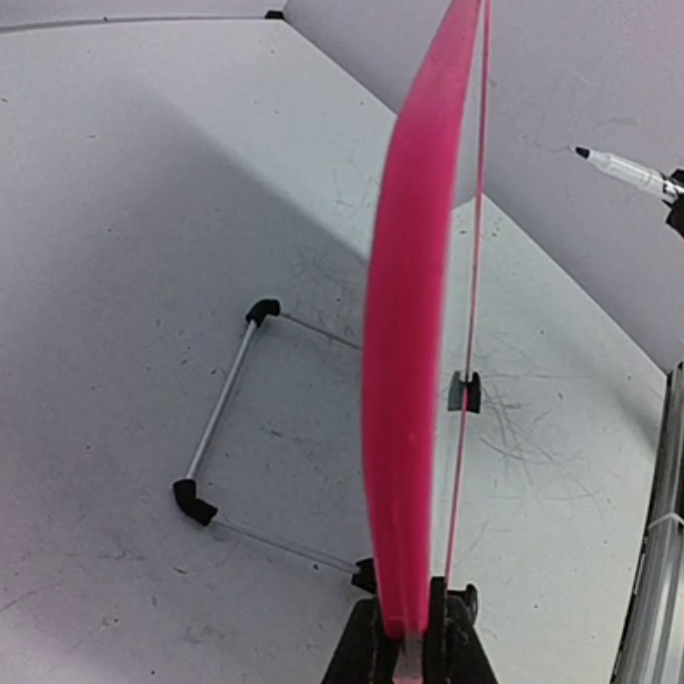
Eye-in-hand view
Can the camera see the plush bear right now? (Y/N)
N
